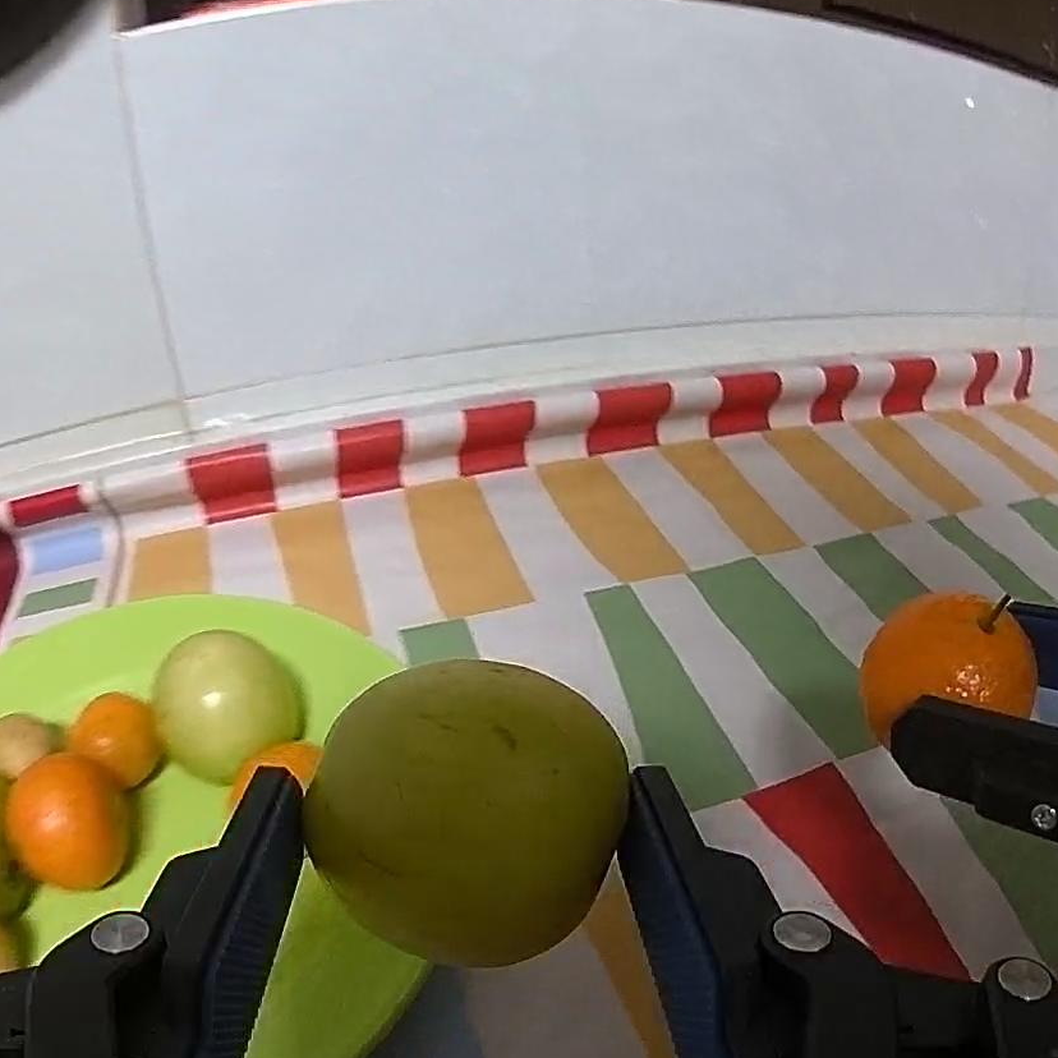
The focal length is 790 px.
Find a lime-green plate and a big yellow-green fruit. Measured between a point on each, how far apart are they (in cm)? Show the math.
Lime-green plate: at (343, 987), depth: about 18.1 cm
Big yellow-green fruit: at (464, 808), depth: about 9.9 cm
Gap in the image plane: about 8.0 cm
Depth gap = 18.1 - 9.9 = 8.2 cm
Distance = sqrt(gap in the image plane^2 + depth gap^2) = sqrt(8.0^2 + 8.2^2) = 11.5 cm
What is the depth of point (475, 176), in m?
0.339
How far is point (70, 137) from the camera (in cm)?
27.8
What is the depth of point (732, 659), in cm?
28.9
